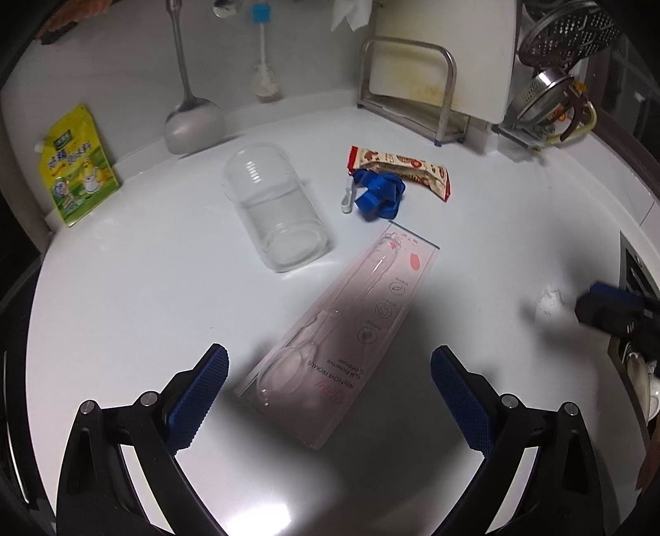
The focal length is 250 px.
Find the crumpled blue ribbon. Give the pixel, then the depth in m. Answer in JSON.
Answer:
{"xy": [379, 193], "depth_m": 0.194}

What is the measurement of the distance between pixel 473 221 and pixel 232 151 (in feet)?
1.106

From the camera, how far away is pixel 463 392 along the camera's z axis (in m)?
0.077

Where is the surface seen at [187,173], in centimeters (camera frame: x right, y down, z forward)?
(-20.0, -14.3, 29.3)

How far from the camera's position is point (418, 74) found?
0.294m

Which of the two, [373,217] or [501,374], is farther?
[373,217]

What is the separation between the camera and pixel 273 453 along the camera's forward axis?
4.53 inches

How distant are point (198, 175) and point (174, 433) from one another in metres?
0.323

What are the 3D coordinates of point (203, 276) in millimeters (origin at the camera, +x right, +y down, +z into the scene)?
(-103, 1, 188)

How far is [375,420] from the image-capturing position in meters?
0.128

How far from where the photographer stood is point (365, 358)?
0.151 meters

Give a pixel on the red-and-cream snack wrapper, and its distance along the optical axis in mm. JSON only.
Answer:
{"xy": [402, 167], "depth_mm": 238}

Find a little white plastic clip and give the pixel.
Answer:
(348, 198)

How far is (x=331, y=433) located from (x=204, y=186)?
293mm

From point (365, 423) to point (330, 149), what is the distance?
321 mm

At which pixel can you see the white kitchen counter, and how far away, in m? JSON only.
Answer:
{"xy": [123, 330], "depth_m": 0.155}

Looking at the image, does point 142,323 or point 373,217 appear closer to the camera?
point 142,323

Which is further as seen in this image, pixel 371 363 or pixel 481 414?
pixel 371 363

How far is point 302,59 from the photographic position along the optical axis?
32.8 centimetres

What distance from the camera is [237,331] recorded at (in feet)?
0.527

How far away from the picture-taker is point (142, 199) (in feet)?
0.866
